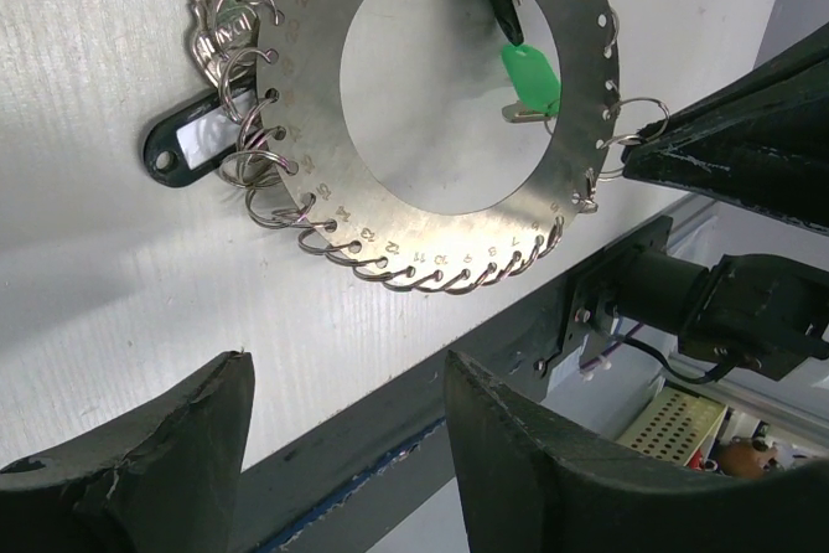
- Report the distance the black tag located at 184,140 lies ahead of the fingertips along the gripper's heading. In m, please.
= 0.062
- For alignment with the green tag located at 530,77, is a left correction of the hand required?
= no
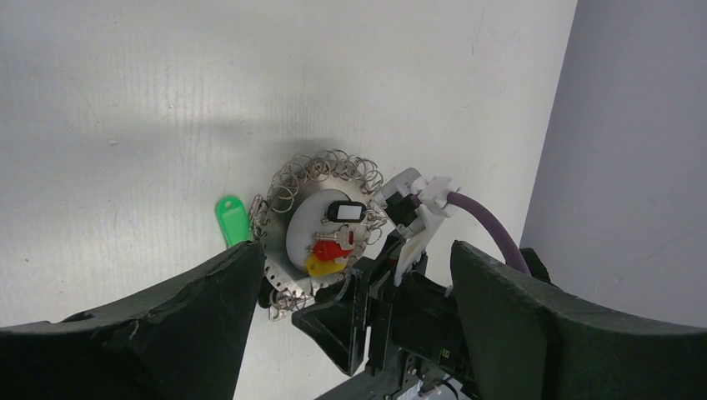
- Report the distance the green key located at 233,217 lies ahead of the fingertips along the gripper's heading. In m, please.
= 0.095
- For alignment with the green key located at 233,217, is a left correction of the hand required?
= yes
